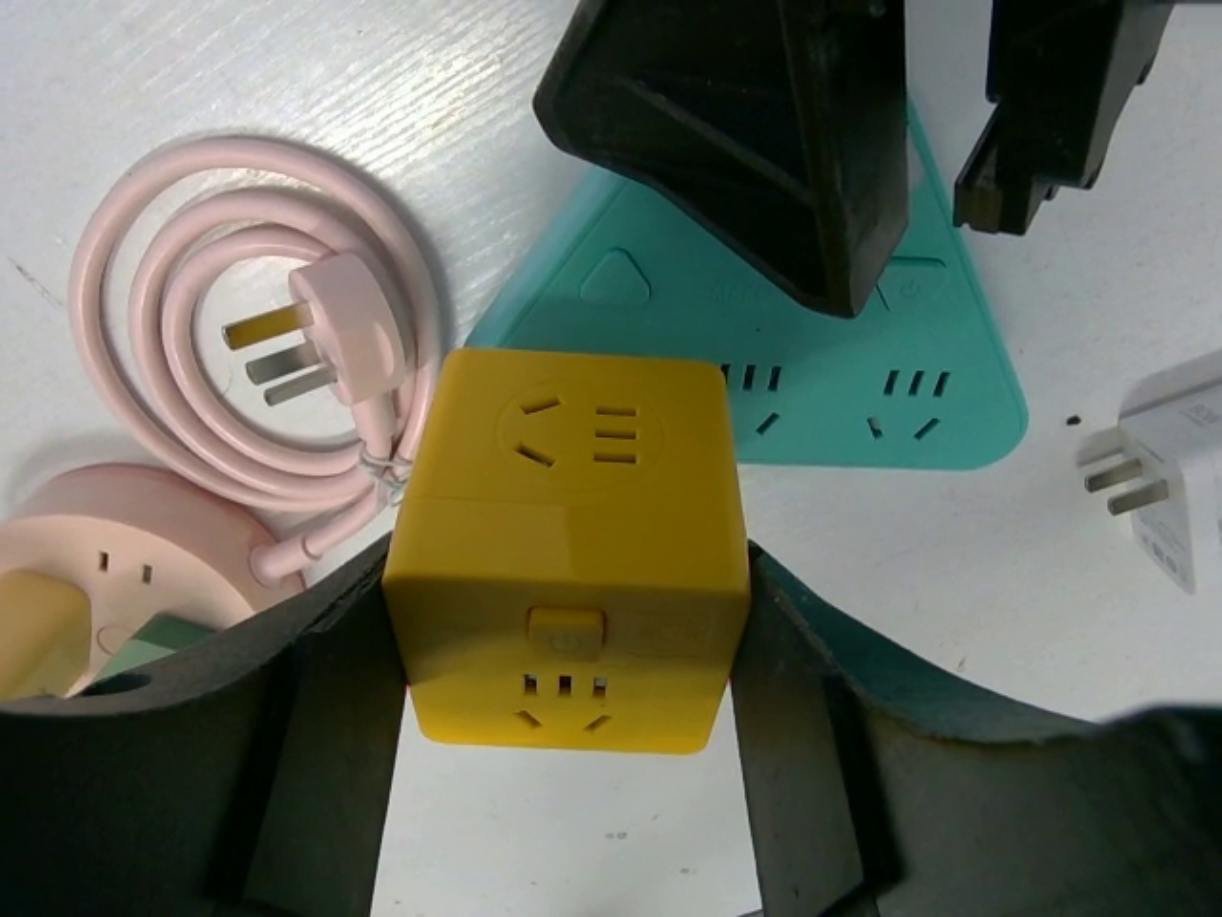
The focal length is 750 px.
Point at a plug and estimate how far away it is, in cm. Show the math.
Pixel: (350, 352)
Opposite edges: (288, 277), (341, 402)
Size in the image = sqrt((341 - 288)^2 + (402 - 277)^2) = 136 px
Actual size: about 3.3 cm
Distance from the camera = focal length * actual size / size in the image = 750 * 3.3 / 136 = 18.2 cm
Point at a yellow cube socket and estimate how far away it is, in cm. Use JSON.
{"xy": [566, 581], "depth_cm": 11.6}
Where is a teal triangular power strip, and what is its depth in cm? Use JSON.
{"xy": [902, 386], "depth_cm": 18.4}
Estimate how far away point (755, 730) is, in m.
0.12
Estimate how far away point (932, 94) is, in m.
0.18
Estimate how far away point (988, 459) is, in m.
0.20
